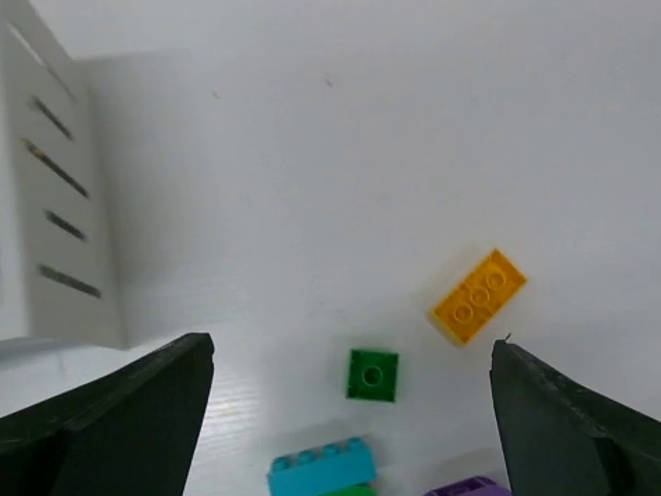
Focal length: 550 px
Which side edge, left or right, would the white bin at x=56, y=228 leave the frame through if it took the longest horizontal path out?
right

To move the orange brick at x=480, y=295 away from the middle of the image, do I slide it left or right?
right

Would taping a card over the left half of the image leave the orange brick at x=480, y=295 mostly uncovered?
yes

If the photo were rotated 180 degrees, which side would the white bin at x=56, y=228 end up on, left or right?
right

